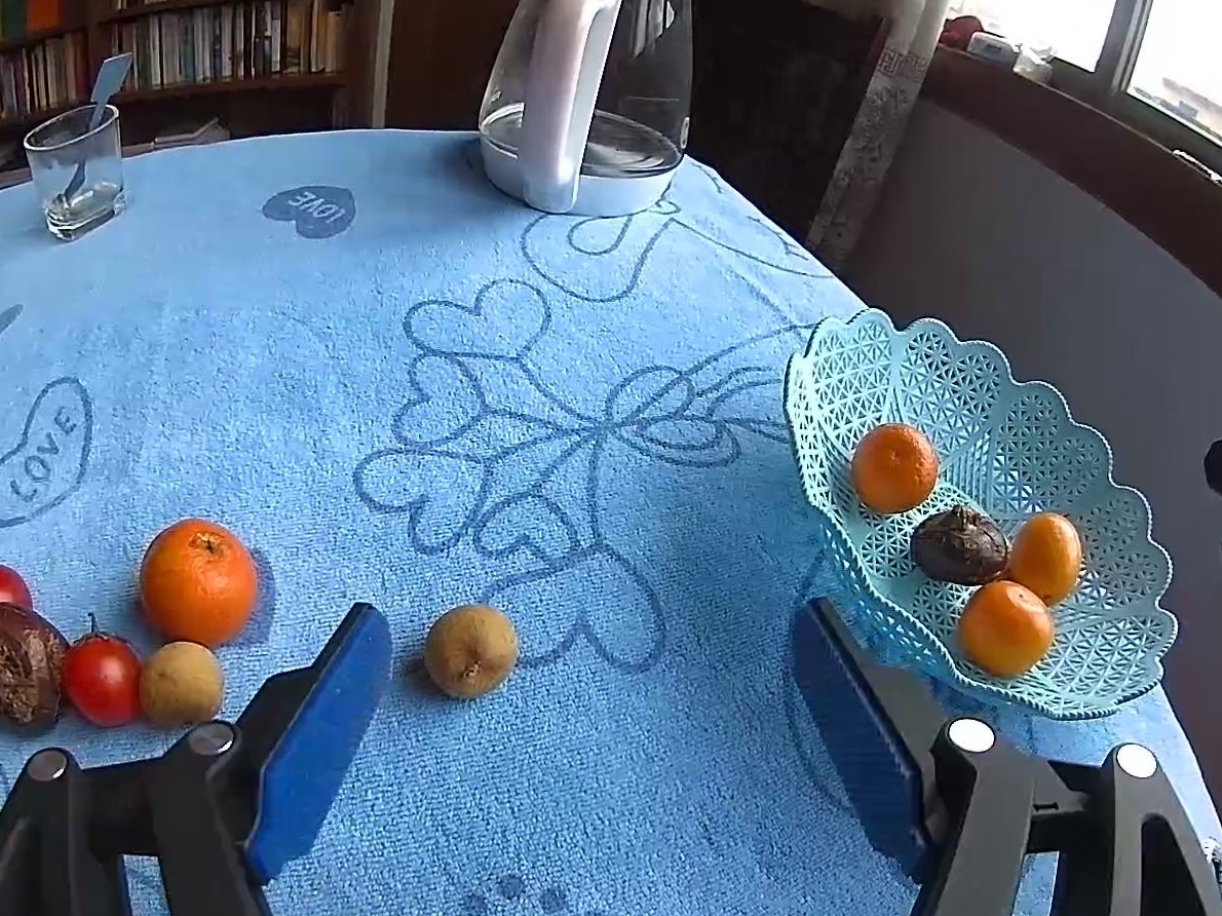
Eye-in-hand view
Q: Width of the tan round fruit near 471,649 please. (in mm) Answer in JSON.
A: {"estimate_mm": 27}
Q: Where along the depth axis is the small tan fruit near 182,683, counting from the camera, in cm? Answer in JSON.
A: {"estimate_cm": 13.7}
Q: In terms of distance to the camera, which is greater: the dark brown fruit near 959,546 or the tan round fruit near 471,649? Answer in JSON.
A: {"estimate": "dark brown fruit"}
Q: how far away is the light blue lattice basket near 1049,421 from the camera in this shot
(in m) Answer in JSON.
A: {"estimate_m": 0.273}
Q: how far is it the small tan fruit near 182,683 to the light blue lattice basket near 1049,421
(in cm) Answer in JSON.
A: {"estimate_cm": 39.0}
